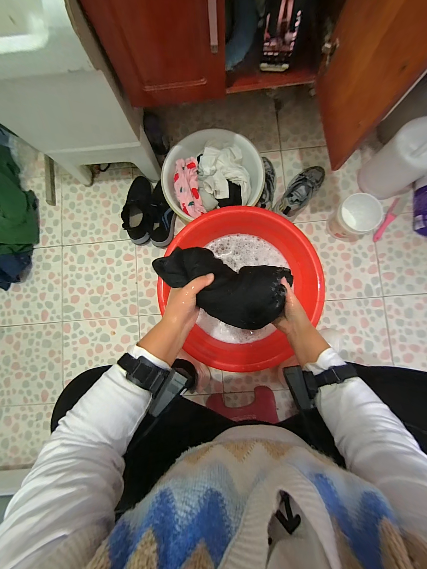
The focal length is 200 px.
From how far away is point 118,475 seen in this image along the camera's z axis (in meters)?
0.256

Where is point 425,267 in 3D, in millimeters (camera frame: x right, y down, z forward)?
(752, -63, 694)

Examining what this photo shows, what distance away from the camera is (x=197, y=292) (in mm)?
345

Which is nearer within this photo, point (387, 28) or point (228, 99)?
point (387, 28)

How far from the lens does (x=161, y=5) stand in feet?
1.086

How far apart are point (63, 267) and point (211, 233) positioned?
601mm

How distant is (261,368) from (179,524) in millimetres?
407

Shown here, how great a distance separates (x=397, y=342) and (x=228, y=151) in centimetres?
87.7

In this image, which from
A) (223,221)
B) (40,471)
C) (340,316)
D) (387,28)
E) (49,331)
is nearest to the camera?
(40,471)

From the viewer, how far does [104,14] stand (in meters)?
0.340

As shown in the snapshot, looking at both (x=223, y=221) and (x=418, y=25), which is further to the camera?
(x=223, y=221)

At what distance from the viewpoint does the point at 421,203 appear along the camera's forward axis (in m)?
0.656

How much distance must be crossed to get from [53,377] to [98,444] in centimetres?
68.8

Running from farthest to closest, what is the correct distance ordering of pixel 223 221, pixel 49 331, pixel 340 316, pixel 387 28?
pixel 49 331, pixel 340 316, pixel 223 221, pixel 387 28

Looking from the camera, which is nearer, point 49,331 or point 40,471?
point 40,471

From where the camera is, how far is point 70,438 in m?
0.254

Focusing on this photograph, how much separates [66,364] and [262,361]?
2.318ft

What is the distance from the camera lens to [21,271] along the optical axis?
0.783 metres

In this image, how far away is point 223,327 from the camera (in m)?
0.662

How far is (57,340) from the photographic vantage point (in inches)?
30.41

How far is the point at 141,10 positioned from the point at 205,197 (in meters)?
0.391

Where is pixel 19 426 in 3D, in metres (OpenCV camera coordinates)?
(-0.698, 0.511, 0.756)

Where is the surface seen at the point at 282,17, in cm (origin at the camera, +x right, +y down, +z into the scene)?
(14.0, -53.8, 39.0)
